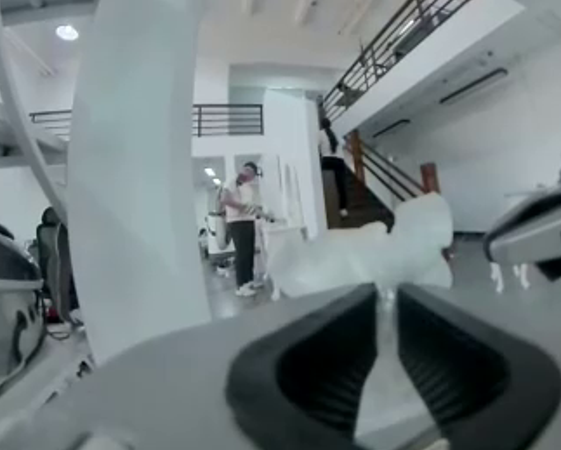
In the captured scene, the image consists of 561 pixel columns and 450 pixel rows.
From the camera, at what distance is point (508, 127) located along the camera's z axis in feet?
8.325

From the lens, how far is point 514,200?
95.42 inches

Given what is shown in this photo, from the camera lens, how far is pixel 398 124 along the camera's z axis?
4570 mm

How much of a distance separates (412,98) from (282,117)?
210.4 cm

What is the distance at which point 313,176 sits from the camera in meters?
2.599

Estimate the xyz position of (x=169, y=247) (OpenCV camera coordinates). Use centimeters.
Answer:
(-20.6, 4.6, 51.4)

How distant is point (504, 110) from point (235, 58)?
19.727ft

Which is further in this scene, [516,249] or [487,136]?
[487,136]

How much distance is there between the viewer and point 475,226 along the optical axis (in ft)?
12.012

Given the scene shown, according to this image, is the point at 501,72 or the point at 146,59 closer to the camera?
the point at 146,59

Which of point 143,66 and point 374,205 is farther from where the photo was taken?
point 374,205

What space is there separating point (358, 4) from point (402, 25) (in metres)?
2.951

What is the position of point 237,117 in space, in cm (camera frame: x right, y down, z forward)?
(-112.3, -245.0, 602.3)

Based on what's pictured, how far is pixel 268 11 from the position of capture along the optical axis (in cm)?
545.8

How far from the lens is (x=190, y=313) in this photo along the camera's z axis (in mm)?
550

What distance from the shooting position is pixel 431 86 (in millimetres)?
3078

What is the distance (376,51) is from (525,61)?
2.562 meters
